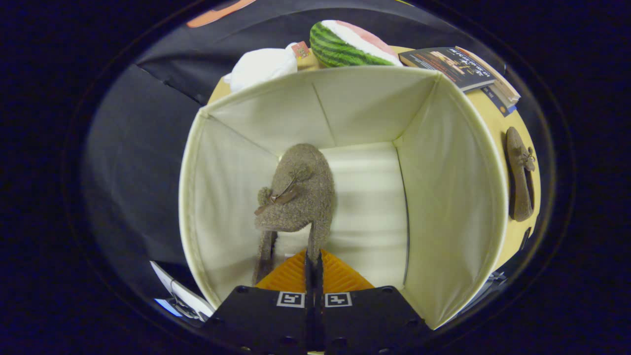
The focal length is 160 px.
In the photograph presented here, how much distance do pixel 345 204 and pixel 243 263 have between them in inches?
6.15

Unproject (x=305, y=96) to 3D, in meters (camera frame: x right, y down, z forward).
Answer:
(-0.012, -0.075, 0.108)

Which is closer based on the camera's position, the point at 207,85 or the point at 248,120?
the point at 248,120

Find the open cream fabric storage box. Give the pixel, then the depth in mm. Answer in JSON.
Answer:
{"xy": [443, 197], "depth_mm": 103}

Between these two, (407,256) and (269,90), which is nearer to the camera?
(269,90)

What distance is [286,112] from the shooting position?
0.128m

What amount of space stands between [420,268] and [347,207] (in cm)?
13.7

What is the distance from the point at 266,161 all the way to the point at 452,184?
216 mm

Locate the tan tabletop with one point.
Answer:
[498, 119]

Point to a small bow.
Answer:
[294, 192]

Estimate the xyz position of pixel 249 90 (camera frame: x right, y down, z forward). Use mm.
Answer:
(-52, -75, 90)

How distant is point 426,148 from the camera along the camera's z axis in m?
0.125

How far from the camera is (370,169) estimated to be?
212 millimetres

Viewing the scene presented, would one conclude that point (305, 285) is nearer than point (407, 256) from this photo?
Yes

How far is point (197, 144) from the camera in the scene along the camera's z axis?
0.103 meters

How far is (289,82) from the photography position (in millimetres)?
88

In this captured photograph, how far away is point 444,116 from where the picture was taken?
81 millimetres

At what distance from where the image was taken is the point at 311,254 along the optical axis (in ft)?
0.393

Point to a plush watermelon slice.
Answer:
(353, 45)

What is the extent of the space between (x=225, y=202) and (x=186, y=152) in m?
0.069

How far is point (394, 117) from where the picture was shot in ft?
0.457
